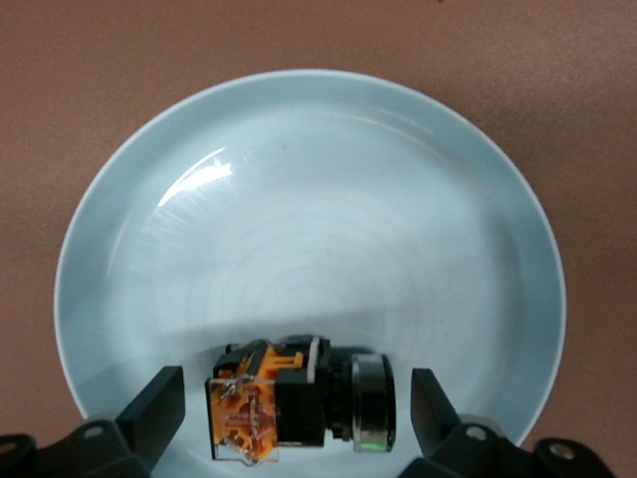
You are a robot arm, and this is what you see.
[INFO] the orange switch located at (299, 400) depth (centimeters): 13.4
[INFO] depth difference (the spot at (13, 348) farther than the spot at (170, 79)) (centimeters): 2.3
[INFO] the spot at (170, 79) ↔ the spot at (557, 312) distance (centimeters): 16.6
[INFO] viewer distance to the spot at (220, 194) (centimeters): 14.6
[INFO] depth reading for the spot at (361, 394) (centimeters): 13.6
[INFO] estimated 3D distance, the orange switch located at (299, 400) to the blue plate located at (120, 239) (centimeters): 8.9
